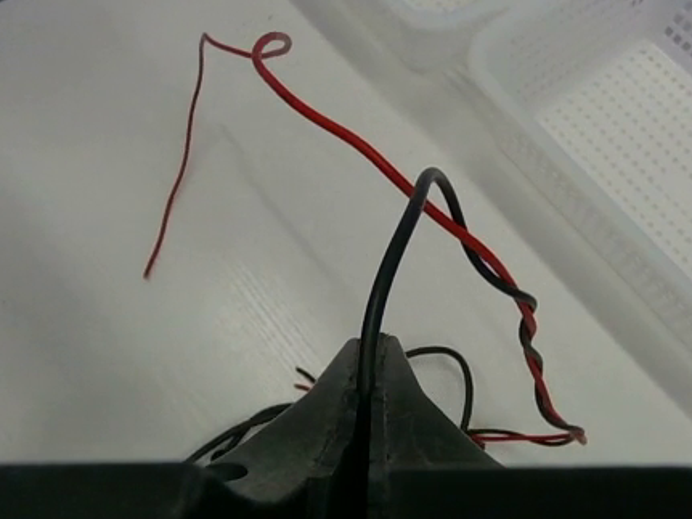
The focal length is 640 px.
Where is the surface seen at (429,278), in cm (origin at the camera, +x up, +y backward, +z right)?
(-1.5, -47.7, 6.3)

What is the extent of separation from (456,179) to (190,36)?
0.264 metres

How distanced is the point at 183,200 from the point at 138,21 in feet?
0.602

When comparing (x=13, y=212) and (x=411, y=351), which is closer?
(x=411, y=351)

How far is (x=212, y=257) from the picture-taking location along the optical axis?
19.05 inches

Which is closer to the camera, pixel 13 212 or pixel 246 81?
pixel 13 212

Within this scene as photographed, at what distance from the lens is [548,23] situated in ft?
1.526

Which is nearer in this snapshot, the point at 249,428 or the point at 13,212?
the point at 249,428

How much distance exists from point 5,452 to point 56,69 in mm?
310

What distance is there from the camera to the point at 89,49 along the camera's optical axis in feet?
1.830

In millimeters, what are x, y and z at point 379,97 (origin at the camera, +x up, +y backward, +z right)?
(137, -538, 29)

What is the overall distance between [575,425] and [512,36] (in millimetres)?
280

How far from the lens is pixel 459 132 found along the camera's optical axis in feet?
1.721

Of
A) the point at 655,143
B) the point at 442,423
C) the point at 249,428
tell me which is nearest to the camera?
the point at 442,423

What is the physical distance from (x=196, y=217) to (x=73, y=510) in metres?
0.476

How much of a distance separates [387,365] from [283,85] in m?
0.458

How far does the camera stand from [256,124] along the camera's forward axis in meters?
0.528

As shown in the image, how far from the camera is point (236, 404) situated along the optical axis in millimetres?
443

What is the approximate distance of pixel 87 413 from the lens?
44.1cm

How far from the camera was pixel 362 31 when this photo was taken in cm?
56.3

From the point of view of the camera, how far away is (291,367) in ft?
1.482

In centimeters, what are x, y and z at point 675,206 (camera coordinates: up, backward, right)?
(4.3, -49.5, 26.7)

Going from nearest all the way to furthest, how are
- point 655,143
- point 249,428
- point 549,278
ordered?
point 249,428 < point 549,278 < point 655,143
